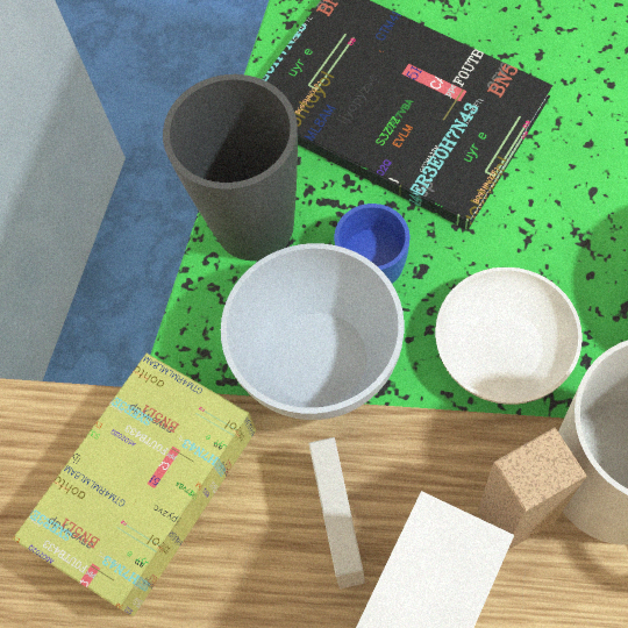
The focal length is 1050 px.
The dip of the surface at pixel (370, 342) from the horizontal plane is 54 degrees.
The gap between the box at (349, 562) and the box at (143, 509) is 4.1cm.
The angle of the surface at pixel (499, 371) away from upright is 90 degrees.
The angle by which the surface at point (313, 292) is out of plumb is 29 degrees.
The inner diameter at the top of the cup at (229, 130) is 6.8cm.
